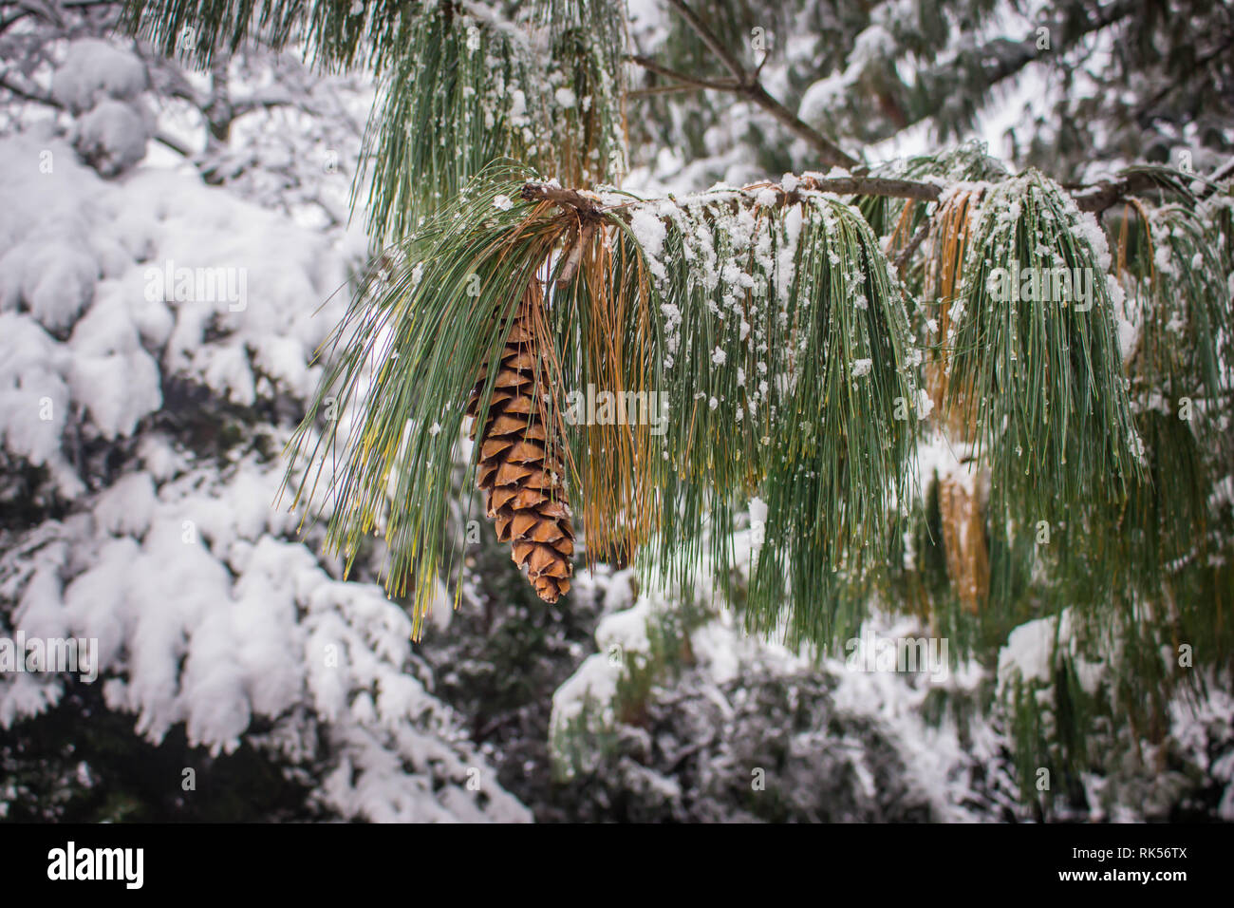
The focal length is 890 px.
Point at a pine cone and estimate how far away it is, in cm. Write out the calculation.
Position in the image: (523, 460)
Edge pixels: (531, 282), (541, 598)
Apparent span = sqrt((541 - 531)**2 + (598 - 282)**2) = 316 px
Actual span ~ 19.5 cm
Depth = focal length * actual span / apparent span = 890 * 19.5 / 316 = 54.9 cm
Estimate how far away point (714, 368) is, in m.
0.616
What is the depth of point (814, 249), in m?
0.632
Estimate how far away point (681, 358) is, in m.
0.620
